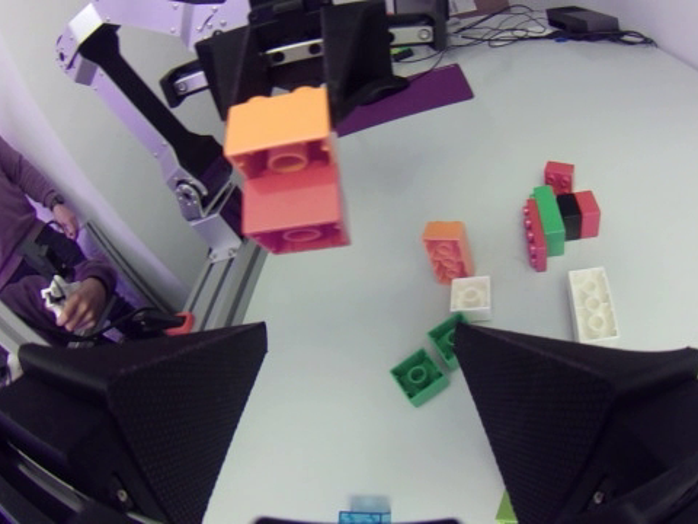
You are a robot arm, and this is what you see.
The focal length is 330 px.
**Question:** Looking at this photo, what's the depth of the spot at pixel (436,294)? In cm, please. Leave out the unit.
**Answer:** 29.2

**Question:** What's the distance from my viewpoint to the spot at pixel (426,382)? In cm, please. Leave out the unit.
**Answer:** 22.9

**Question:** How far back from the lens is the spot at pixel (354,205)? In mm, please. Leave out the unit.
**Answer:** 443

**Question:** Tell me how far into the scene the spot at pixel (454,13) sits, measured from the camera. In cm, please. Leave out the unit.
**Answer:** 157.9

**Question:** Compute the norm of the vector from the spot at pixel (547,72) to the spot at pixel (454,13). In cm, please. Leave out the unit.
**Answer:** 164.3

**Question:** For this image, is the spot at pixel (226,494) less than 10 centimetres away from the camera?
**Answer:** No

